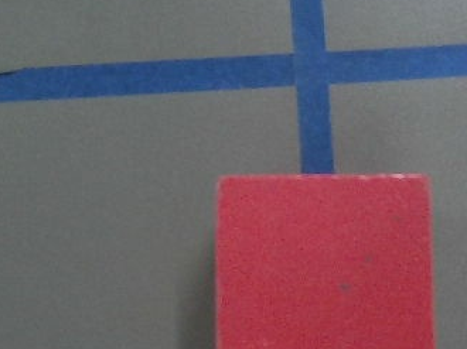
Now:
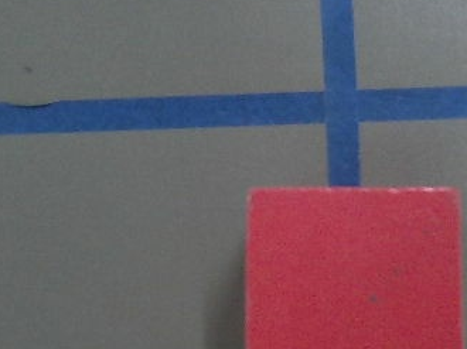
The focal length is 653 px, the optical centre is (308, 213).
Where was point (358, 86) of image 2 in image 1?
[327, 48]
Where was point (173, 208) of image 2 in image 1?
[143, 175]
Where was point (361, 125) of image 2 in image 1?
[331, 87]
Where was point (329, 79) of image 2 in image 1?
[297, 41]
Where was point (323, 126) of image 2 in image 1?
[293, 89]
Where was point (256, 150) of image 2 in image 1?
[226, 114]
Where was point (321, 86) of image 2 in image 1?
[290, 49]
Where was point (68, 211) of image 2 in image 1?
[36, 180]
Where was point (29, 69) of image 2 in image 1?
out of view
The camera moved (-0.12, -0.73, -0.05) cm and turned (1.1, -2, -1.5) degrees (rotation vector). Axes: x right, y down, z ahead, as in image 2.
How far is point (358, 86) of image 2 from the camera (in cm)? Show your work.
In image 1: (327, 48)
Lens distortion: small
Corrected for the turn = (327, 48) rotated by (-1.1, 2, 1.5) degrees = (354, 62)
Shift in y = 62 - 86 = -24 px
Pixels from centre = 62 - 213 = -151 px
Depth = (focal length * move down - pixels from centre * move ahead) / shift = (653 * (-0.73) - (-151) * (-0.05)) / (-24) = (-476.69 - 7.55) / (-24) = -484.24 / (-24) = 20.2 cm
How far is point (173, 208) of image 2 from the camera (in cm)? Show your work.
In image 1: (143, 175)
Lens distortion: small
Corrected for the turn = (143, 175) rotated by (-1.1, 2, 1.5) degrees = (168, 184)
Shift in y = 184 - 208 = -24 px
Pixels from centre = 184 - 213 = -29 px
Depth = (focal length * move down - pixels from centre * move ahead) / shift = (653 * (-0.73) - (-29) * (-0.05)) / (-24) = (-476.69 - 1.45) / (-24) = -478.14 / (-24) = 19.9 cm
